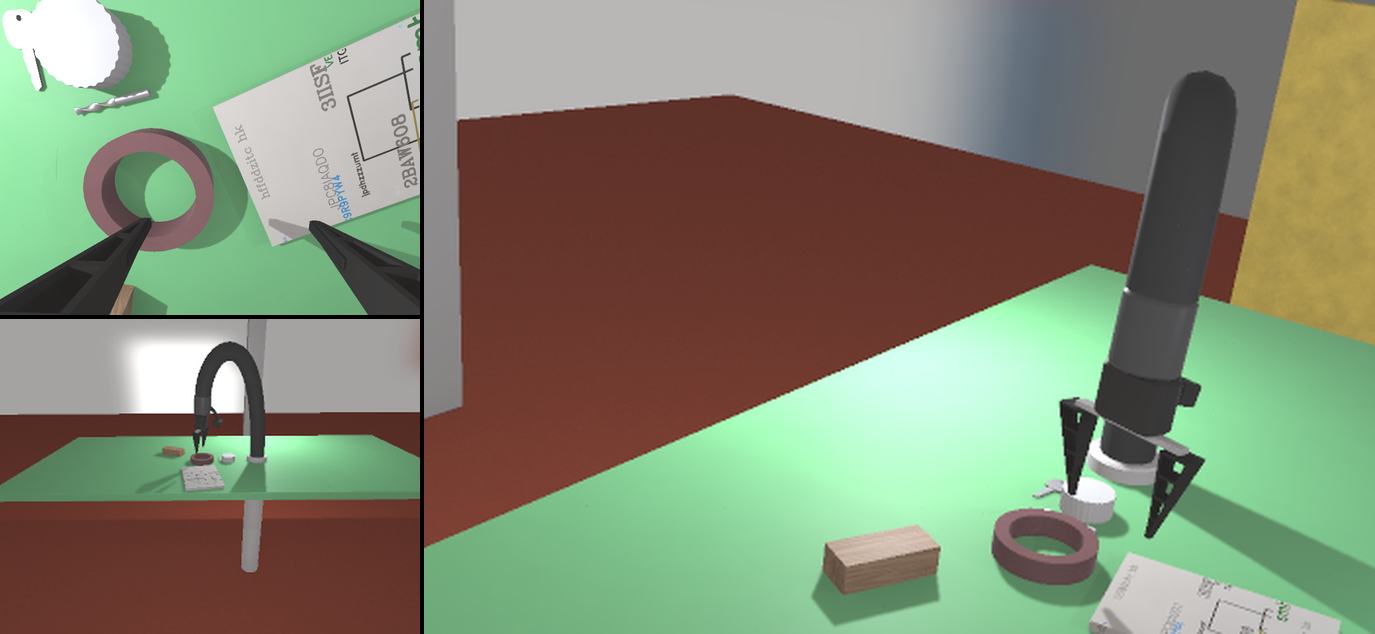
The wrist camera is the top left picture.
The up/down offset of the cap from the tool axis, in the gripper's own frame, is 10.5 cm up.
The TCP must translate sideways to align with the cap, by 9.6 cm to the left.
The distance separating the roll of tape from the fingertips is 11.4 cm.
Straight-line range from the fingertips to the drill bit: 12.7 cm.
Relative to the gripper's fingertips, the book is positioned 8.5 cm to the right, 4.4 cm up and 6.3 cm forward.
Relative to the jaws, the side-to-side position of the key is 15.2 cm to the left.
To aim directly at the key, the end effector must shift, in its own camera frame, up.
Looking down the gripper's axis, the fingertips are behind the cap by 4.2 cm.
